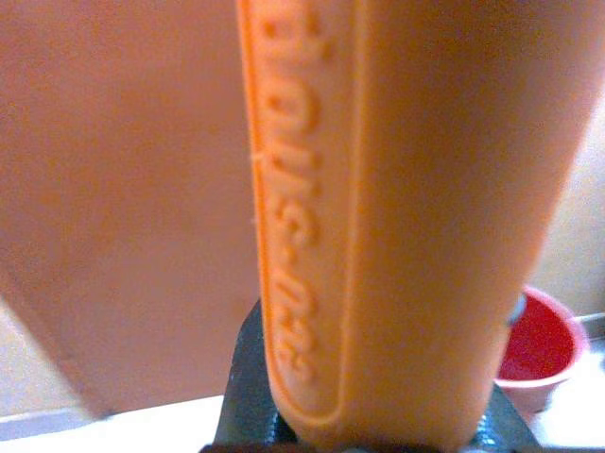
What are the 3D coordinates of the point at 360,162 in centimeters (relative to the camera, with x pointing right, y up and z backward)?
(0.7, 0.8, -5.0)

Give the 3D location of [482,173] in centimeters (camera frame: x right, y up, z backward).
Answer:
(2.2, 0.7, -4.7)

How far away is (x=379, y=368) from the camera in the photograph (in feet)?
0.199

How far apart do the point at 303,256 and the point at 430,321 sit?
0.069 ft

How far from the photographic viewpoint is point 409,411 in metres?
0.063

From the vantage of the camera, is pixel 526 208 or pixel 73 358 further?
pixel 73 358

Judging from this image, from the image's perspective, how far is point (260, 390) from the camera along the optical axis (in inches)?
2.91

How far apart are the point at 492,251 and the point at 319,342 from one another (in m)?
0.030

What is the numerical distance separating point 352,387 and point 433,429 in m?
0.016

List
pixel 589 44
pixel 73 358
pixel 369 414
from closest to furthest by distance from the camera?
pixel 589 44 < pixel 369 414 < pixel 73 358

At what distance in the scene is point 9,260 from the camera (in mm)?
725

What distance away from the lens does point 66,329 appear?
84.1 cm

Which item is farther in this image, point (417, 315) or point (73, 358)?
point (73, 358)

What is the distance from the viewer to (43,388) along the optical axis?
93.7 cm

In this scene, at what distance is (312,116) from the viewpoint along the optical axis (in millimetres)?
51

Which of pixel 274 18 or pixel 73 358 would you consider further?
pixel 73 358

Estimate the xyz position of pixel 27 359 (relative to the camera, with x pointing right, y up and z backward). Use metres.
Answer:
(-0.633, -0.305, -0.872)

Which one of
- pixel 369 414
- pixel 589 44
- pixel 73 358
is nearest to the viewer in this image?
pixel 589 44

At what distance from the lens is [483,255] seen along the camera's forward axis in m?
0.052

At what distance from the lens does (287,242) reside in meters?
0.061

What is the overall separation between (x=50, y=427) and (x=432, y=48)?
1198mm

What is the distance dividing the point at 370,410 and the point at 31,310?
947mm

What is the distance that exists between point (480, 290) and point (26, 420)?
123.5 cm
